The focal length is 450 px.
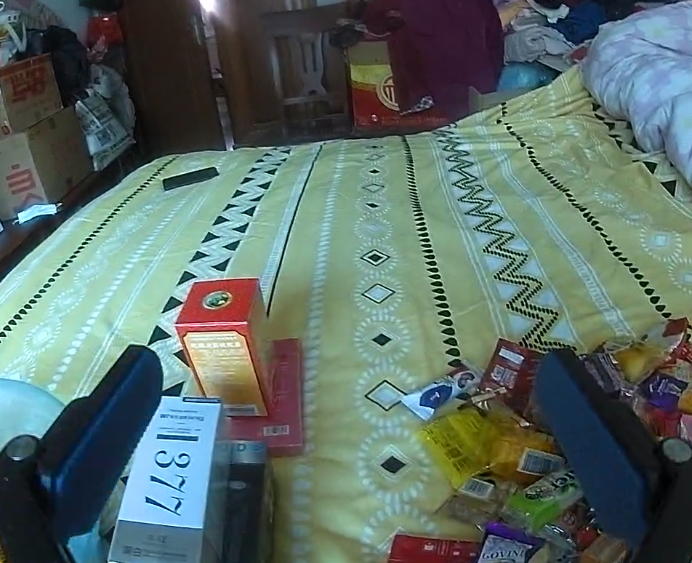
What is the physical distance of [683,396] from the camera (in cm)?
36.1

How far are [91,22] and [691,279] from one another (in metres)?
2.946

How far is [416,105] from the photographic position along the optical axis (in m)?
1.548

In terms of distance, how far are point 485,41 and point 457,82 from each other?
19.5 cm

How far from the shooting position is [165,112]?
2.339 meters

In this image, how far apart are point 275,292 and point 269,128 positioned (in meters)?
1.541

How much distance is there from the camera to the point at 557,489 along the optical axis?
1.056 feet

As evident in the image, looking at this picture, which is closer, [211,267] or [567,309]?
[567,309]

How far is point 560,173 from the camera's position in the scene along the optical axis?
35.69 inches

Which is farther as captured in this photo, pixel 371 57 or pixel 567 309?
pixel 371 57

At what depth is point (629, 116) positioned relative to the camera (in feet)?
2.784

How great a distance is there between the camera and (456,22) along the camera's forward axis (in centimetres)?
136.8

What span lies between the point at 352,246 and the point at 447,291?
0.200 metres

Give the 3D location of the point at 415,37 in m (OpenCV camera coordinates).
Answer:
(0.252, -0.865, 1.415)

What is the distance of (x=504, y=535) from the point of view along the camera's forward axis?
30.8 centimetres

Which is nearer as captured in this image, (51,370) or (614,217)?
(51,370)

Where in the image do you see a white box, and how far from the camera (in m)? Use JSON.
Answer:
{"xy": [176, 489], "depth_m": 0.259}

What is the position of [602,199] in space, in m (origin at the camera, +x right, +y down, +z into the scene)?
(0.508, -0.149, 0.768)
